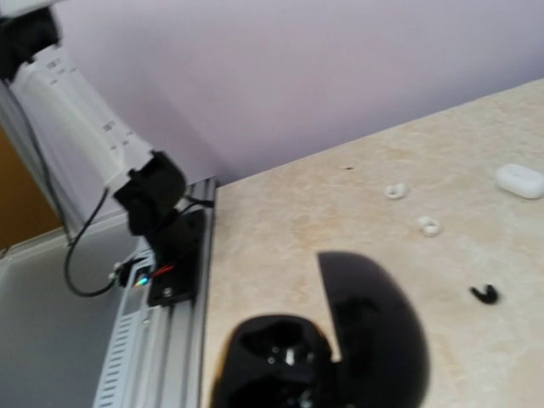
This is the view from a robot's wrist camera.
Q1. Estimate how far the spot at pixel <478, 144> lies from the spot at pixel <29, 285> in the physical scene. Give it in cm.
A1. About 78.1 centimeters.

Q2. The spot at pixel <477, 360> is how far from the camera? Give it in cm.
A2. About 33.4 centimeters.

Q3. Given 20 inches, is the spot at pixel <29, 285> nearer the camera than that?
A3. No.

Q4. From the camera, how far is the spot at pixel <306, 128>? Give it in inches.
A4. About 30.4 inches.

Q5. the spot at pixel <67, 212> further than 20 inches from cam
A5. Yes.

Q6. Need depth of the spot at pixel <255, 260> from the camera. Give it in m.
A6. About 0.557 meters.

